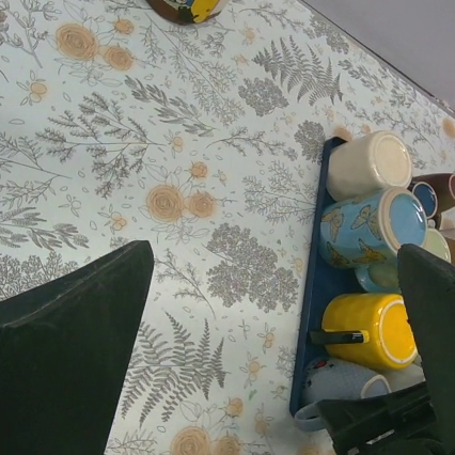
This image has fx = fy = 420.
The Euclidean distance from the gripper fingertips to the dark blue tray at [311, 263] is 0.375 m.
